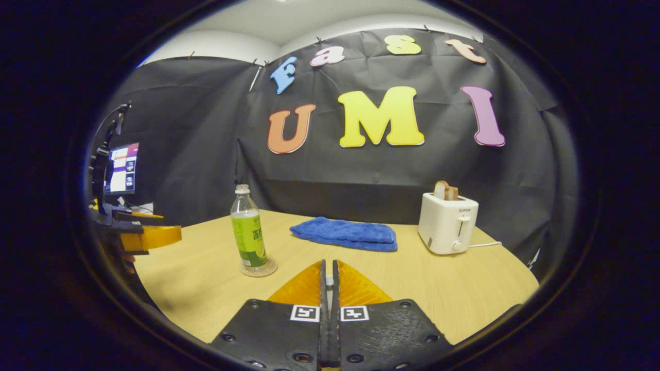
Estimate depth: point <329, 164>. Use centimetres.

71.2 cm

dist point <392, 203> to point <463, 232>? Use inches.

13.0 in

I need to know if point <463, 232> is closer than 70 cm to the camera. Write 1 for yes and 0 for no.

1

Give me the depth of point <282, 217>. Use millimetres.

768 mm

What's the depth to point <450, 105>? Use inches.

16.9 in

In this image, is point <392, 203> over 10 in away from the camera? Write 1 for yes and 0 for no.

1

